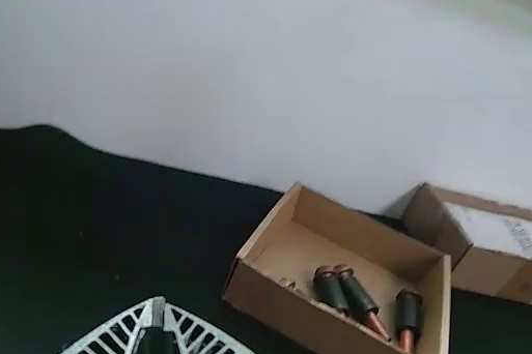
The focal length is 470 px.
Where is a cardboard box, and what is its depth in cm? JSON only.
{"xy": [333, 349], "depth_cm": 33.6}
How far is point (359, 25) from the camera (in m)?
0.402
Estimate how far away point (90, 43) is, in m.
0.400
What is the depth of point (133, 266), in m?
0.357
